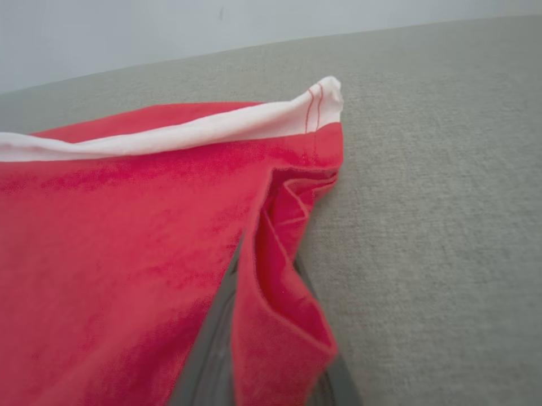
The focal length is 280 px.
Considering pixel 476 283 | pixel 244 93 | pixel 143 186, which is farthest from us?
pixel 244 93

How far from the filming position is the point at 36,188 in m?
0.14

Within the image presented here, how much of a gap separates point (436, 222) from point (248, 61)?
195 mm

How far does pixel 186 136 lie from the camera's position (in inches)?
5.62

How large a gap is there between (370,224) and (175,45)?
44.5 centimetres

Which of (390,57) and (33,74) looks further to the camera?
(33,74)

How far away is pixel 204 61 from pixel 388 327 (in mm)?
243

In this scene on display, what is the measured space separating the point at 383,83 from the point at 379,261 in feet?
0.42

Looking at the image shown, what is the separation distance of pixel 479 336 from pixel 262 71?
0.658 feet

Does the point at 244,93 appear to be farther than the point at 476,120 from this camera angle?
Yes

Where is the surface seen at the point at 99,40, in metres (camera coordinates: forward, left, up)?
(0.419, 0.264, 0.251)

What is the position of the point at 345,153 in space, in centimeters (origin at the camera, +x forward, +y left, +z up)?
(13.4, -3.6, 2.4)

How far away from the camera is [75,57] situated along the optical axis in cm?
43.9

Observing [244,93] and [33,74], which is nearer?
[244,93]

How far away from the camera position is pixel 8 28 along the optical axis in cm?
40.5

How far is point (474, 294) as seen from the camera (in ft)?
0.29

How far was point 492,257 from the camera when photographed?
0.311 feet

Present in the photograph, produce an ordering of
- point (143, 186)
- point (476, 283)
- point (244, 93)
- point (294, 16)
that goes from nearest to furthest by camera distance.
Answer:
1. point (476, 283)
2. point (143, 186)
3. point (244, 93)
4. point (294, 16)

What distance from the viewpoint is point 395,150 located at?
0.13m

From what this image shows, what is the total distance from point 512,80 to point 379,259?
0.15 m

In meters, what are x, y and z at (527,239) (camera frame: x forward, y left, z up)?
(0.097, -0.093, -0.013)

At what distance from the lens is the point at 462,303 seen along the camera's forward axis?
87 millimetres

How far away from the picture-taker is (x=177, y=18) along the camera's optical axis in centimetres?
39.6
